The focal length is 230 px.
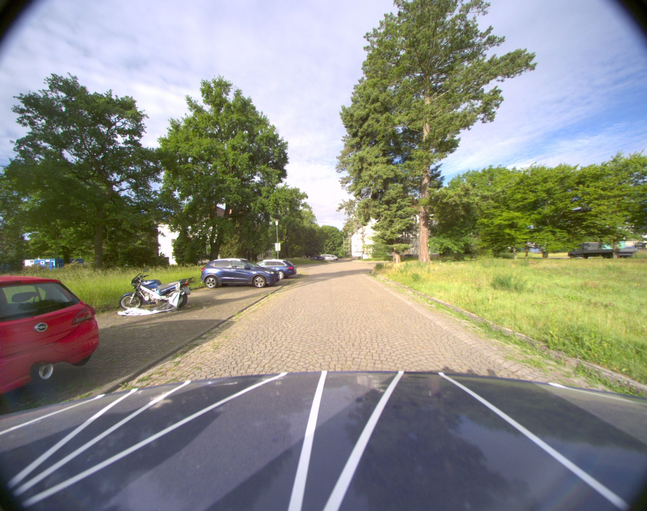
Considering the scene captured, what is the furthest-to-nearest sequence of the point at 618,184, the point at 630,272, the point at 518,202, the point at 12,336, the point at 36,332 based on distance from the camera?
the point at 518,202, the point at 618,184, the point at 630,272, the point at 36,332, the point at 12,336

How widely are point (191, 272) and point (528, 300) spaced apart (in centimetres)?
1696

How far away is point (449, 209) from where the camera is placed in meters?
21.2

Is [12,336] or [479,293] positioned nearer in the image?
[12,336]

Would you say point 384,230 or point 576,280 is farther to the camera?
point 384,230

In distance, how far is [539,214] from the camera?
26.3 metres

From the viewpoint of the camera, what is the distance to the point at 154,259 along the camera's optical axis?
98.6 feet

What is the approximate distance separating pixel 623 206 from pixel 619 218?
1114 mm

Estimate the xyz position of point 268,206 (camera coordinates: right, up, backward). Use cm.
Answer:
(-778, 700, -3119)

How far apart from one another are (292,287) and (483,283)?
30.5 ft

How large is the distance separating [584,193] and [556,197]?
2.02 m

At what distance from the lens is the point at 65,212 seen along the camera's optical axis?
64.4 ft

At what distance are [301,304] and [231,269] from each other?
19.9 ft

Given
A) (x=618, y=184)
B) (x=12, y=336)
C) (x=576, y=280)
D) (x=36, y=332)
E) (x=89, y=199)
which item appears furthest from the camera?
(x=618, y=184)

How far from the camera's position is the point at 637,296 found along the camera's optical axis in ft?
21.0

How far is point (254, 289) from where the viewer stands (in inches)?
491

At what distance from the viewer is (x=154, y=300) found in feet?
23.0

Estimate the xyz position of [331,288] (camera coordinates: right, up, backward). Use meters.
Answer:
(0.35, -1.55, -11.52)

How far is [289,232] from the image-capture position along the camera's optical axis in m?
70.5

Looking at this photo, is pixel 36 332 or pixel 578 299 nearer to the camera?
pixel 36 332

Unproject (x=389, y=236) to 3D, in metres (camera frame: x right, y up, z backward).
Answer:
(6.54, 2.19, -22.96)

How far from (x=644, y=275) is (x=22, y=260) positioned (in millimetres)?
58845

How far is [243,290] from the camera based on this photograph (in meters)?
12.1
